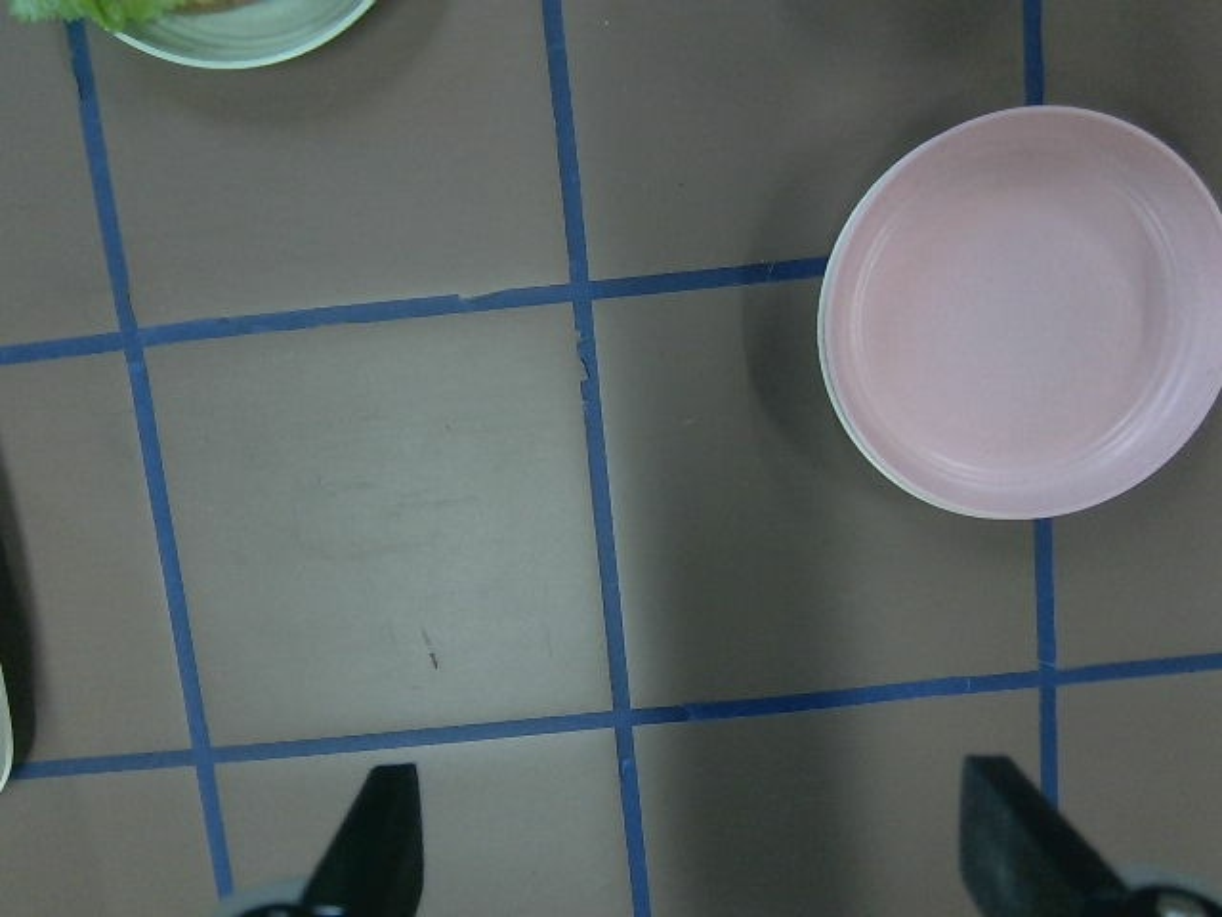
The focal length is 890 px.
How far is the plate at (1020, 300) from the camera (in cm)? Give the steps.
Physical size ≈ 20.3 cm
Edges: (1020, 109), (1020, 516)
Size in the image = 516 − 109 = 407 px
Depth = focal length × physical size / size in the image = 890 × 20.3 / 407 = 44.4 cm
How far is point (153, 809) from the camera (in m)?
0.515
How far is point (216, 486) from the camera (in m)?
0.485
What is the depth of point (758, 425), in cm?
48.1
